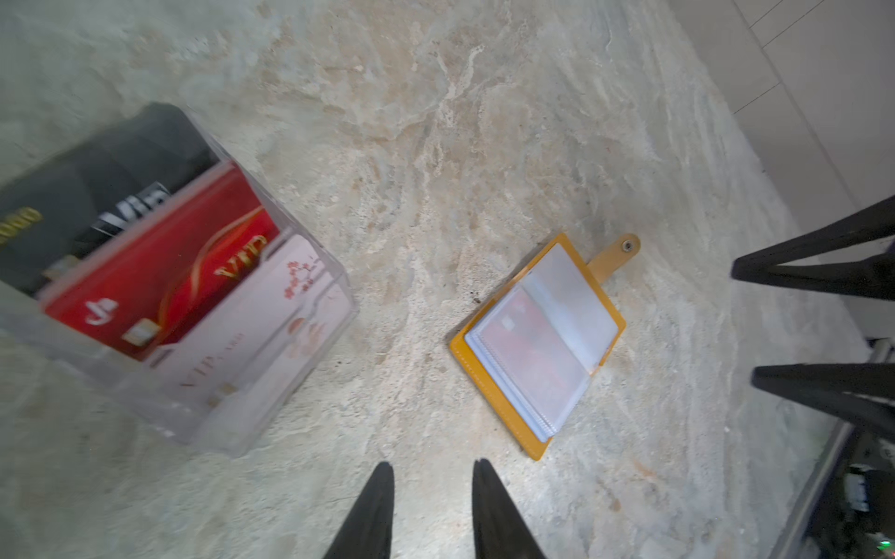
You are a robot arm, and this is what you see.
### What's the hand-relative offset to the red VIP card at (159,285)?
left 11.7 cm; up 3.1 cm; forward 6.5 cm

### Along the gripper's forward direction, how far do the fingertips have left to the red credit card at (525,359)?
around 13.3 cm

### Operator question: how far should I jog the arm left/right and up/down to center on the white VIP card at (262,329)?
left 8.5 cm; up 0.2 cm

### How far must the end effector move forward until its tips are level with the black Vip card at (122,194)?
around 7.8 cm

### Need to align with the black Vip card at (122,194): what's my horizontal and vertical correction?
left 13.0 cm; up 6.5 cm

### How far does the red credit card at (525,359) sit to either side of the jaws?
right 7.5 cm

### Robot self-check: advance 5 cm in gripper direction; still short of the white VIP card at (262,329)? (Y/N)
Y

